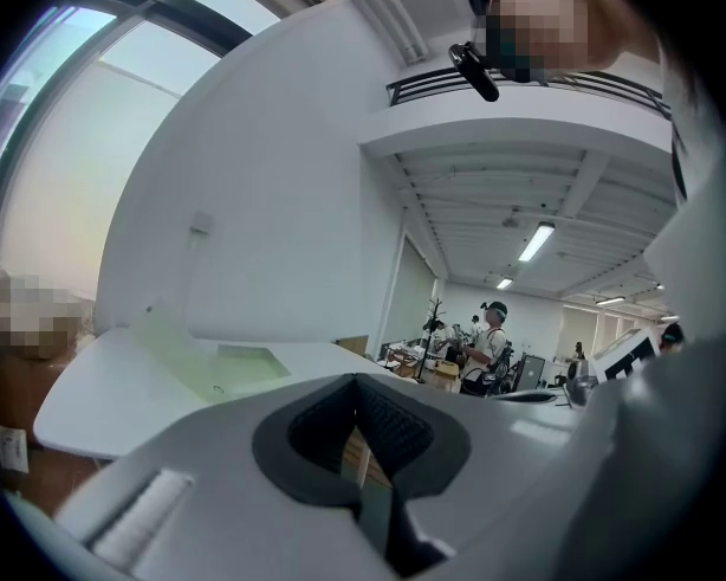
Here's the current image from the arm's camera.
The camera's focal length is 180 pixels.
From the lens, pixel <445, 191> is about one hundred ninety-six centimetres away.
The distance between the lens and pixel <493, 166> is one hundred thirty-two centimetres.
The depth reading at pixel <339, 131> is one hundred eight centimetres.
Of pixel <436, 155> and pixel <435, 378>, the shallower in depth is pixel <436, 155>.
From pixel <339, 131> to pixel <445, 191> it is one hundred forty-nine centimetres.
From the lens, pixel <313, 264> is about one hundred thirteen centimetres away.
